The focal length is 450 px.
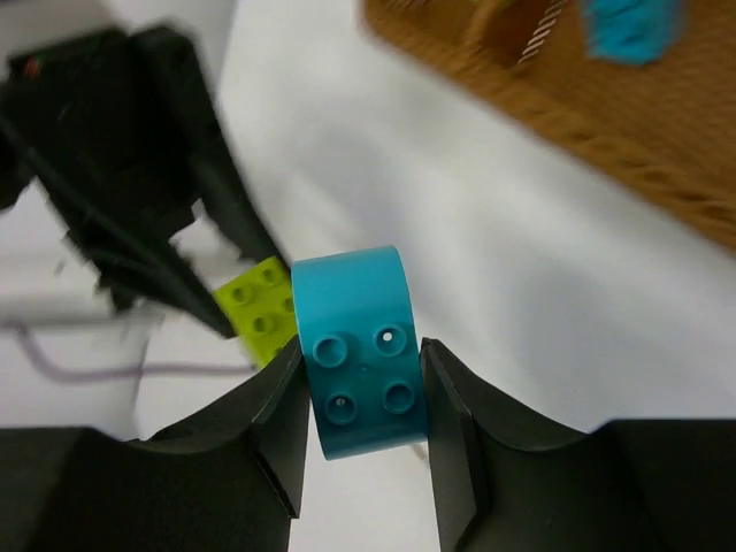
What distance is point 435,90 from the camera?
0.341 metres

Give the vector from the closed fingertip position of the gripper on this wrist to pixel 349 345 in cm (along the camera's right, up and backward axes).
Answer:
(-0.5, 0.4, 2.4)

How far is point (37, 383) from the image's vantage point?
0.893m

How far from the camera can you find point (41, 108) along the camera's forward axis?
0.536 feet

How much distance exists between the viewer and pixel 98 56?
0.180 meters

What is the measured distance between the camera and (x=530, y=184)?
28.2cm

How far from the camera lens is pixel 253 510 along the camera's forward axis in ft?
0.225

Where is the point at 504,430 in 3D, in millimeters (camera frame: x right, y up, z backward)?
(21, -24, -73)

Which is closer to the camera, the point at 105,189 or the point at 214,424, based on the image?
the point at 214,424

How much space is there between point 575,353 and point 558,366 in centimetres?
1.4

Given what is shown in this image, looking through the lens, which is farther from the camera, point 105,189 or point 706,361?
point 706,361

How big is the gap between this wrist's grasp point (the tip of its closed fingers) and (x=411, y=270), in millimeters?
217

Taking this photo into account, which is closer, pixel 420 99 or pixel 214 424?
pixel 214 424

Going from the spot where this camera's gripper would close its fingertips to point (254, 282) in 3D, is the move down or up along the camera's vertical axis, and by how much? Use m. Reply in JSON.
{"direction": "up", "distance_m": 0.021}

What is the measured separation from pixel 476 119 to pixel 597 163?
136 mm

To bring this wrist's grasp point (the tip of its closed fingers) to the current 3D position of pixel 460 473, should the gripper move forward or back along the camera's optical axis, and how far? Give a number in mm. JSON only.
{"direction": "back", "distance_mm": 70}

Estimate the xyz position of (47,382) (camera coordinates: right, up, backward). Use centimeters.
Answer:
(-66.6, -20.4, -90.7)

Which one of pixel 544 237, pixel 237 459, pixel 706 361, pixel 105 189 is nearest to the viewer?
pixel 237 459

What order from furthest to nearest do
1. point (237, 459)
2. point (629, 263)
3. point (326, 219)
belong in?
point (326, 219) → point (629, 263) → point (237, 459)

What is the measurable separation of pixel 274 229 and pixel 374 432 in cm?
43.1

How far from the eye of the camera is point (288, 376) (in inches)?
4.21

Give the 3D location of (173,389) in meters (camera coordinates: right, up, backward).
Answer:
(-0.362, -0.192, -0.801)

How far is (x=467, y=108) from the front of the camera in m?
0.319

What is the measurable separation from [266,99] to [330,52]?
0.135m

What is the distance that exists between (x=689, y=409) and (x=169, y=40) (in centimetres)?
29.2

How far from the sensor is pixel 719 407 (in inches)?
8.29

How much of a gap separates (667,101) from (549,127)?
0.214 ft
